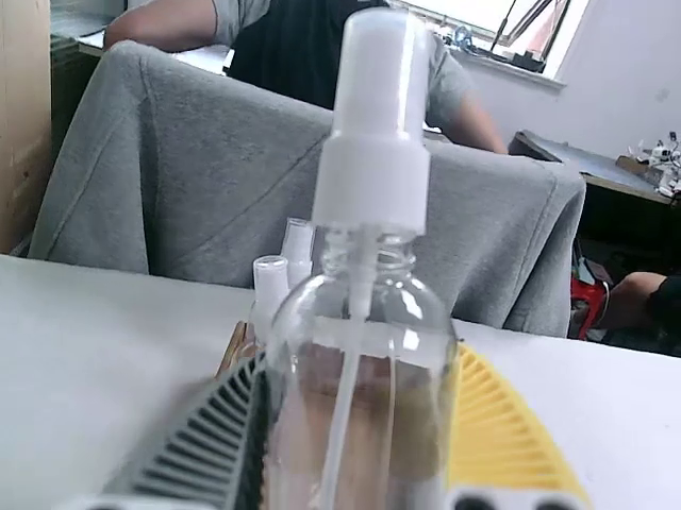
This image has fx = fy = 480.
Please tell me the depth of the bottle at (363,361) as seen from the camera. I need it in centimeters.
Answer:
9.5 cm
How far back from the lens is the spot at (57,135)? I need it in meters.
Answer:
1.149 m
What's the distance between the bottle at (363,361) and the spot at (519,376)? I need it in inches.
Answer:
16.3 in
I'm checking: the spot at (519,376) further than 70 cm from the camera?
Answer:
Nope
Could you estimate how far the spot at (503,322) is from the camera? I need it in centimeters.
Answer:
53.8 cm
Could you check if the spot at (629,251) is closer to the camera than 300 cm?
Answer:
Yep
